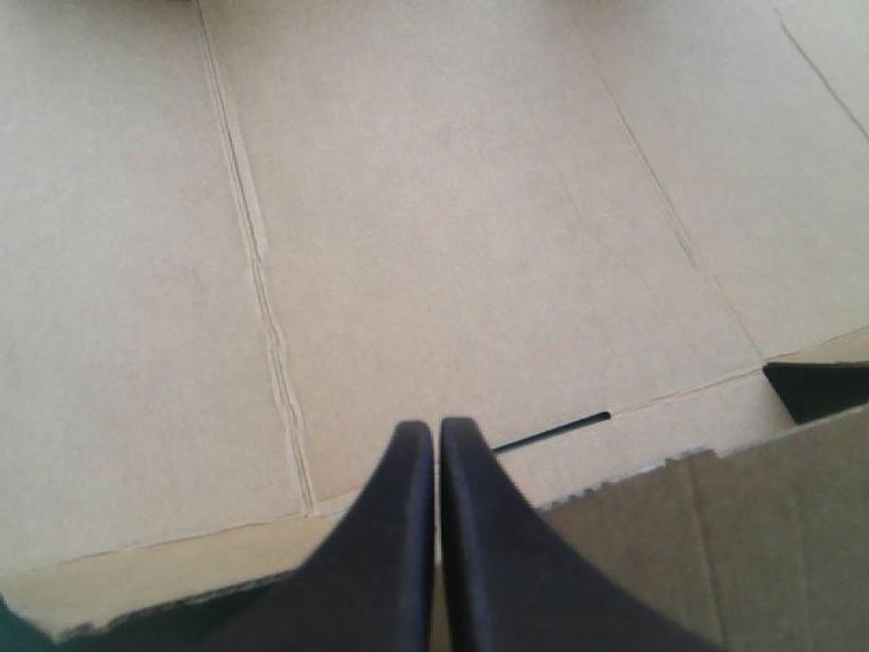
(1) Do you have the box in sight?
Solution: yes
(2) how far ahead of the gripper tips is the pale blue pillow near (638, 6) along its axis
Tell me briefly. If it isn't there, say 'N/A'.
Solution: N/A
